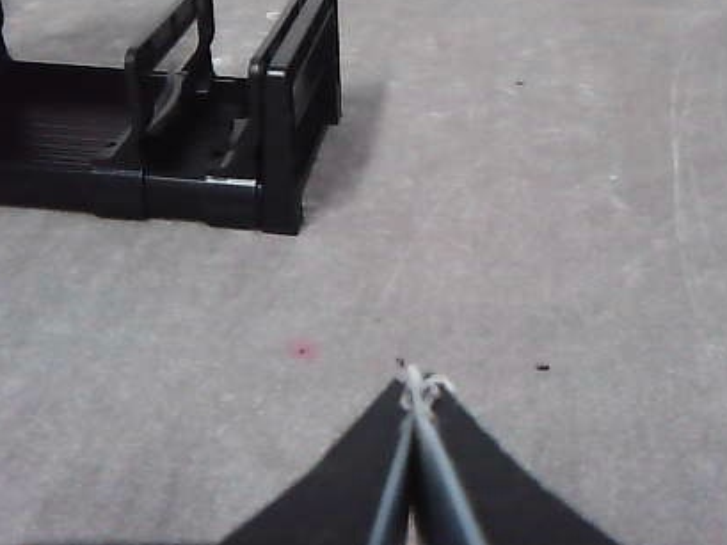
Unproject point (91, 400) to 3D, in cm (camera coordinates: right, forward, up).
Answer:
(-9.1, 28.1, -4.3)

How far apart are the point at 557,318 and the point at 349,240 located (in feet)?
0.32

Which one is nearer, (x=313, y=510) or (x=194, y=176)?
(x=313, y=510)

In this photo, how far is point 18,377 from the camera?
29.1cm

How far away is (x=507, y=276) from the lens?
0.33m

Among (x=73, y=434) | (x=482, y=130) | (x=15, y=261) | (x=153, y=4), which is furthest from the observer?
(x=153, y=4)

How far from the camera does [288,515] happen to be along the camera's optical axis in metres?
0.09

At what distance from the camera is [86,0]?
0.58 meters

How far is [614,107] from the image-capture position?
44.9 centimetres

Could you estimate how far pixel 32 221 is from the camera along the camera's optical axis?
36.7 centimetres

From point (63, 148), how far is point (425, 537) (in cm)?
34.3

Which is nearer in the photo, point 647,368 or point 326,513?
point 326,513

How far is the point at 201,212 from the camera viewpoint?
1.184ft

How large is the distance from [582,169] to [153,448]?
24.6 cm

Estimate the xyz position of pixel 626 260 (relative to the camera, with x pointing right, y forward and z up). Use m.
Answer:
(0.113, 0.338, 0.005)

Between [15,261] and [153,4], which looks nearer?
[15,261]

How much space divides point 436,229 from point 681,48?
26.8 cm

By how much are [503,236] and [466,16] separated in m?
0.27

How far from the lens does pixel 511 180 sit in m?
0.39

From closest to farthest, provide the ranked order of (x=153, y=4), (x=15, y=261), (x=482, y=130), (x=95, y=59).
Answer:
1. (x=15, y=261)
2. (x=482, y=130)
3. (x=95, y=59)
4. (x=153, y=4)

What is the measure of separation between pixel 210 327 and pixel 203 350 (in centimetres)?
1.2

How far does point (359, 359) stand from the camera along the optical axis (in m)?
0.30

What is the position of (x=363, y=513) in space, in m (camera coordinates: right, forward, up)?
(0.000, 0.087, -0.026)
